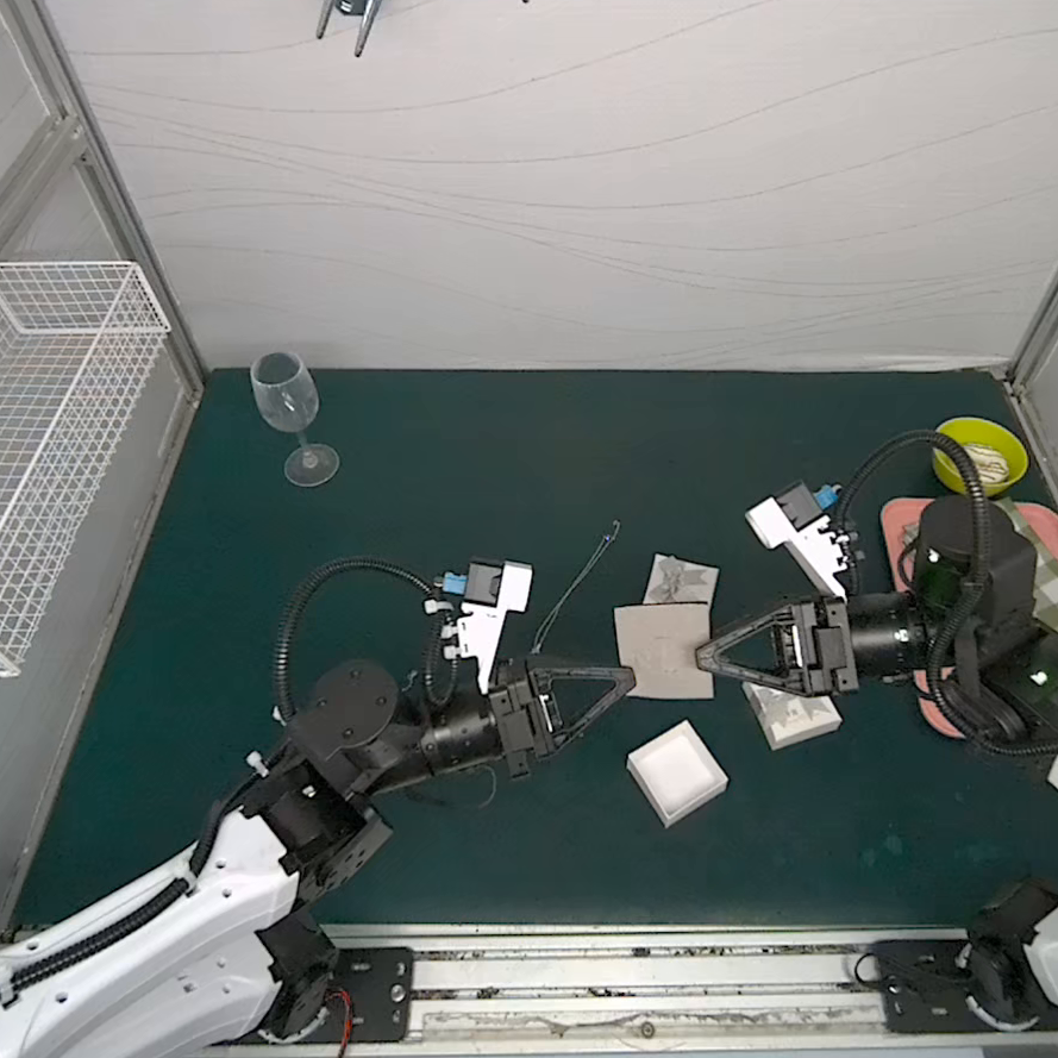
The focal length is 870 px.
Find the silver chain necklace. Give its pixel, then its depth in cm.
(564, 599), 101.2 cm
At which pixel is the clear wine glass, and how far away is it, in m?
(283, 384), 0.988 m
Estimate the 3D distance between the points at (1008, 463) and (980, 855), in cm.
48.1
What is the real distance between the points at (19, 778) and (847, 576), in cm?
82.9
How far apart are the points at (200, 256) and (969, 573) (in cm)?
98.3
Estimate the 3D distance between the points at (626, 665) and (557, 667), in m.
0.051
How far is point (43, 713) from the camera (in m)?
0.916
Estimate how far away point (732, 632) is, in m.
0.610
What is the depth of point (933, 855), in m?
0.833
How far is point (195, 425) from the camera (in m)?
1.198
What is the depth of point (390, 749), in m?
0.556
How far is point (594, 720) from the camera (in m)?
0.630
